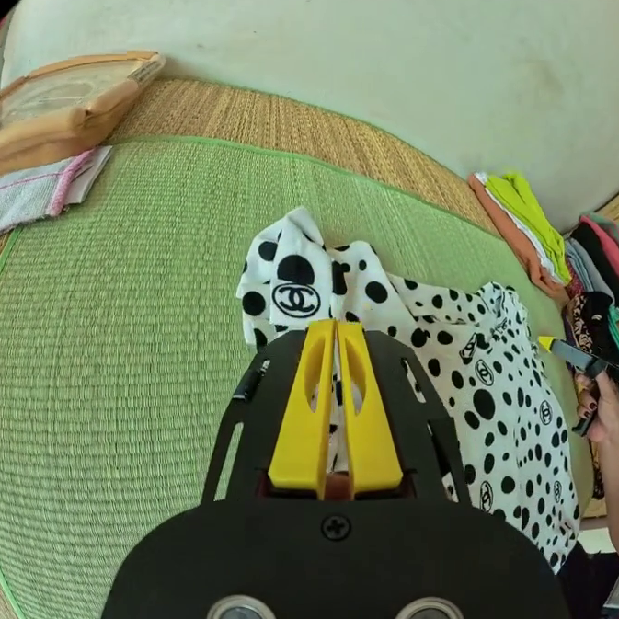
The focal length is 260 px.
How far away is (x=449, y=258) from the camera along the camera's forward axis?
13.65 inches

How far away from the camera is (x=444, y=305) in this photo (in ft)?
0.909

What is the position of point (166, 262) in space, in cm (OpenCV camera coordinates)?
(-11.1, -3.7, 18.4)

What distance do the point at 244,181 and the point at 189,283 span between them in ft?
0.461

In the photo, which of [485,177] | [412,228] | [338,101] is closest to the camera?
[412,228]

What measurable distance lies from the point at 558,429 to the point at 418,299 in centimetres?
32.0

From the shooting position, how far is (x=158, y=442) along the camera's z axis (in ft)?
0.413

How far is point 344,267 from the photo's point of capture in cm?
22.7

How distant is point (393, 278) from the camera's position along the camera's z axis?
258 millimetres

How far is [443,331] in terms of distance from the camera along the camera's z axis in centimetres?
24.5

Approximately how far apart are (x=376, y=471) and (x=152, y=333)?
0.159 m

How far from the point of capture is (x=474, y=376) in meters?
0.243

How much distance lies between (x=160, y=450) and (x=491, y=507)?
0.302 m

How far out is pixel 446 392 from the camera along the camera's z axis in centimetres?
21.7

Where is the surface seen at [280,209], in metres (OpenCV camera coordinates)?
(-0.031, -0.103, 0.258)

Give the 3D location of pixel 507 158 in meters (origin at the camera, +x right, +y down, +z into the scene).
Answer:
(0.606, -0.502, 0.590)

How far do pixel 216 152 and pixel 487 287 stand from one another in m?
0.416

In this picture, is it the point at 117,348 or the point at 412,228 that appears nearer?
the point at 117,348

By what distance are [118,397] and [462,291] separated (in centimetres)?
38.8

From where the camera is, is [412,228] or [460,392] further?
[412,228]

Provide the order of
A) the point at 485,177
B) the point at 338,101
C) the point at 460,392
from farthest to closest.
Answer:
the point at 485,177 > the point at 338,101 > the point at 460,392

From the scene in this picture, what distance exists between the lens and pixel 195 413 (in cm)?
14.3

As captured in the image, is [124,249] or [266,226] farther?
[266,226]
